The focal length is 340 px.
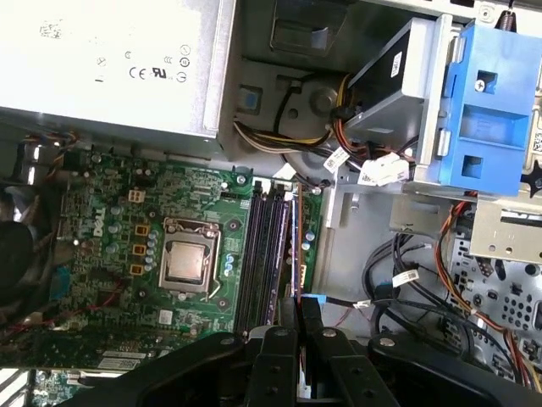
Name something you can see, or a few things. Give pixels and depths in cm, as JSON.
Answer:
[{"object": "processor socket", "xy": [187, 259], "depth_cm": 31.0}]

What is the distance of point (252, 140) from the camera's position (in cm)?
30.5

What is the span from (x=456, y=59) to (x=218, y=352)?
0.18 m

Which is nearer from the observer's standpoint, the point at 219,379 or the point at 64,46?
the point at 219,379

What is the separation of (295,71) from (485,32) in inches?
7.21

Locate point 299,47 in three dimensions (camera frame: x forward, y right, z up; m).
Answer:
(0.176, 0.015, 0.084)

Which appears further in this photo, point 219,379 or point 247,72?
point 247,72

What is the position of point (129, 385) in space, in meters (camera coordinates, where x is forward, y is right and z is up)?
(0.081, -0.035, -0.043)

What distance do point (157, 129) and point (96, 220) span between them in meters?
0.18

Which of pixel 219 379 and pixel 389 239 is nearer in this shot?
pixel 219 379

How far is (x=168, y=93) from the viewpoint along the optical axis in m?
0.17

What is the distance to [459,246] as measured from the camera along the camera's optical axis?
34.7 centimetres

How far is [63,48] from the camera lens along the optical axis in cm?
16.2

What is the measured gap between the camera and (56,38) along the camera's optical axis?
162 mm

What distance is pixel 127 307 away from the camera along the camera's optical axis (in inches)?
12.33

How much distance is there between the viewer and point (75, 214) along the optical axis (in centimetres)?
30.5

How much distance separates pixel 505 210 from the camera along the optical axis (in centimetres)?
18.3

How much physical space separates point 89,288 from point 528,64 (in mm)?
364
